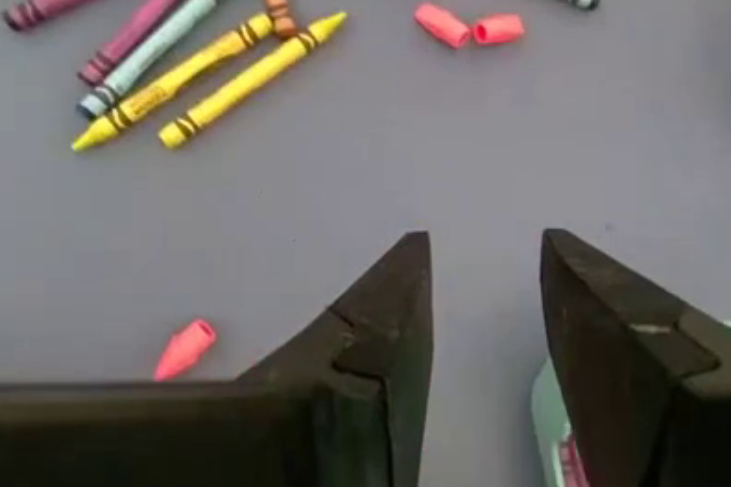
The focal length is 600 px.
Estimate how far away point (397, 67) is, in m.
0.267
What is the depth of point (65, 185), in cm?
23.3
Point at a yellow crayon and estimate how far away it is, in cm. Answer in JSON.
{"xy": [299, 47], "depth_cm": 25.3}
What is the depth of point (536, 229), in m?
0.271
